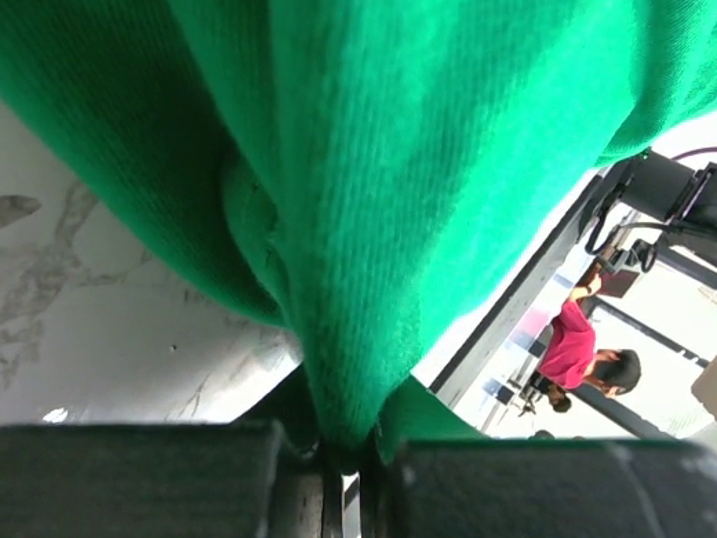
Estimate the camera's range to the spot at <672, 399>. [cm]
Answer:
349.2 cm
Which has the lower depth value, the spot at <367, 156> or the spot at <75, 400>?
Answer:
the spot at <367, 156>
What is the direct line distance between the spot at <139, 308> and the spot at <367, 156> (cm)?
Answer:
5.0 cm
The spot at <139, 308> and the spot at <468, 400>: which of them is farther from the lens?
Answer:
the spot at <468, 400>
Which has the larger distance to the camera, the spot at <687, 435> or the spot at <97, 130>?
Answer:
the spot at <687, 435>
How far apart, point to point, are the spot at <687, 435> and the spot at <75, 400> (cm)?
Answer:
406.2 cm
